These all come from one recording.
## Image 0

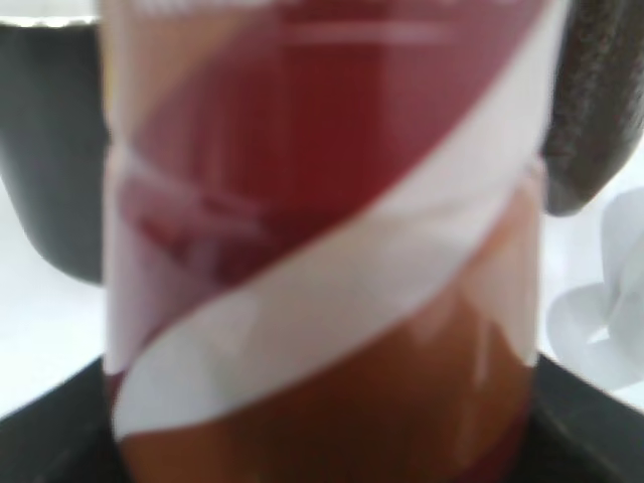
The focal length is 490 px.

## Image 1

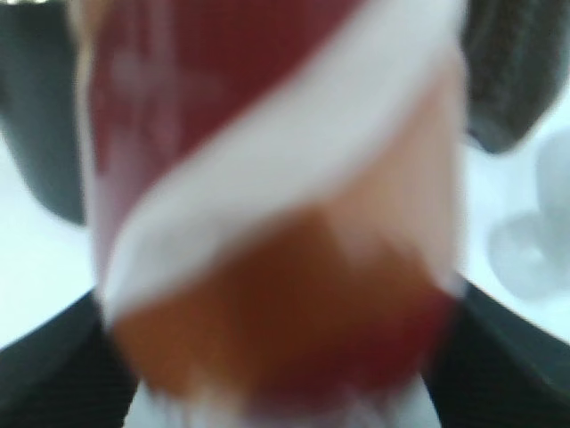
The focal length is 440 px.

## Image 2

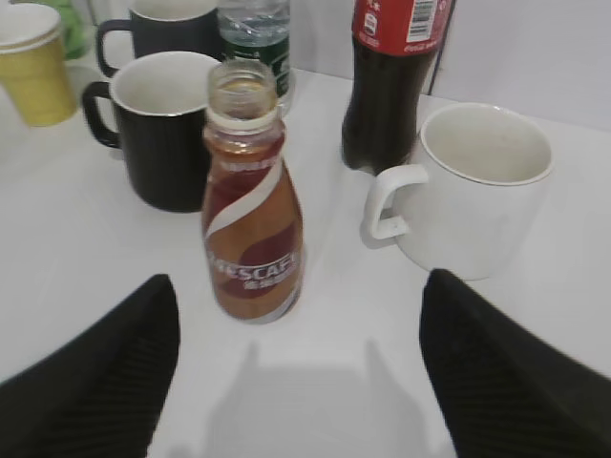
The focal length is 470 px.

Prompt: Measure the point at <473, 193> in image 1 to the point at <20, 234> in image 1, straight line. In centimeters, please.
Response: 17.9 cm

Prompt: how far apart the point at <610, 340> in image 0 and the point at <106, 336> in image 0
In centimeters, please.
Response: 15.2 cm

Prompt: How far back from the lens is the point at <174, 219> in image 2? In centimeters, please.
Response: 34.6 cm

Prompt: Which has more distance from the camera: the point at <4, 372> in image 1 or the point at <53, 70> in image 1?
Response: the point at <53, 70> in image 1

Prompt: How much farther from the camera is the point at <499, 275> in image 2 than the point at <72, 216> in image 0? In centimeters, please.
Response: 18.2 cm

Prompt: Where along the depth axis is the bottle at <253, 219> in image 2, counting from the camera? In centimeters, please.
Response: 22.6 cm

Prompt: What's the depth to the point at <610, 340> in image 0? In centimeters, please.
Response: 15.4 cm

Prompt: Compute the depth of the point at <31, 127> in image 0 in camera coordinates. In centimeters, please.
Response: 12.6 cm

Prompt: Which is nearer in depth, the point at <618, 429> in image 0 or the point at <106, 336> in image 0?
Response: the point at <618, 429> in image 0

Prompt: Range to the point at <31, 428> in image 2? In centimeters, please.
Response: 6.1 cm

